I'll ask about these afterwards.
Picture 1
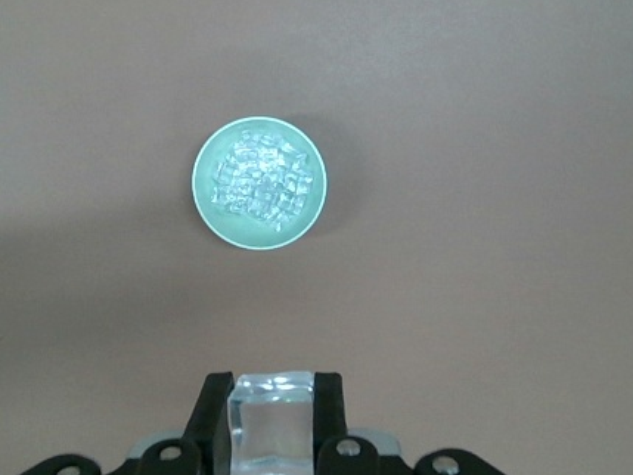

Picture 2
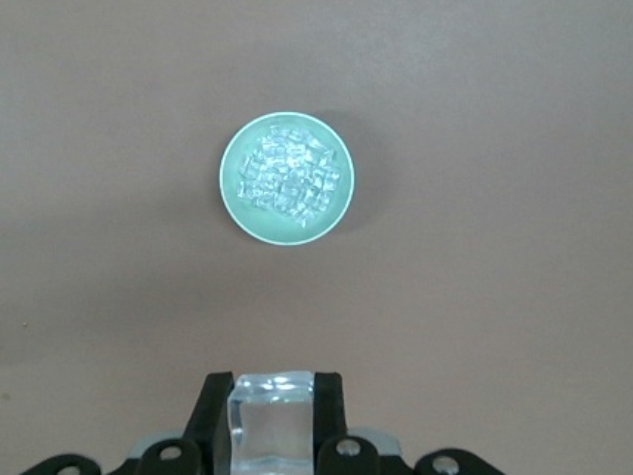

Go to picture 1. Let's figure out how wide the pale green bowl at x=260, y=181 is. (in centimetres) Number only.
13.9
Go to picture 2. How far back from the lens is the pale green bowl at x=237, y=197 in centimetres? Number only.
59.4
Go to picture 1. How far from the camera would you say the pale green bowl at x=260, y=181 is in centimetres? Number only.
59.5
